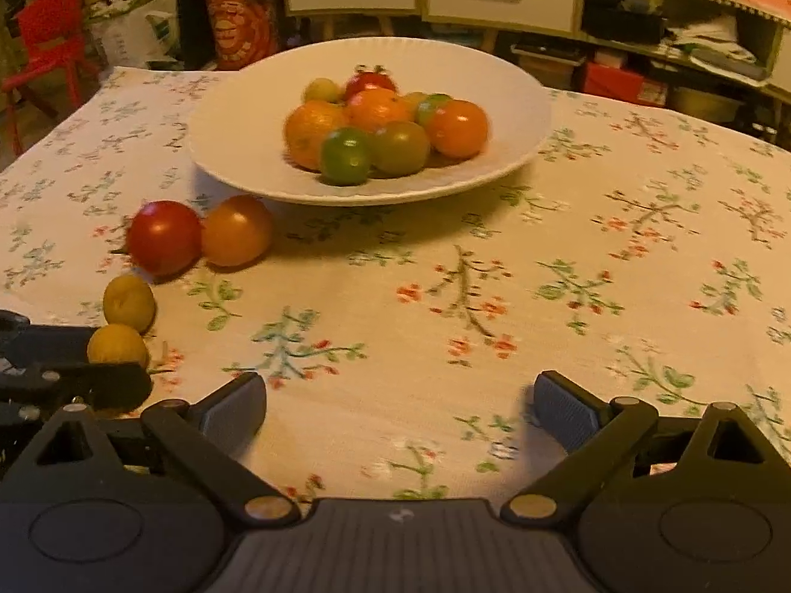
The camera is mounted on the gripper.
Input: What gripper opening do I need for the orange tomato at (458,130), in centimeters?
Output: about 3 cm
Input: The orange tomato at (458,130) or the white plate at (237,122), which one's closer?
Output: the orange tomato
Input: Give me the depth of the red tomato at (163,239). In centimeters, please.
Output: about 19 cm
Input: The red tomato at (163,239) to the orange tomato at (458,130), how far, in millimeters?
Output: about 150 mm
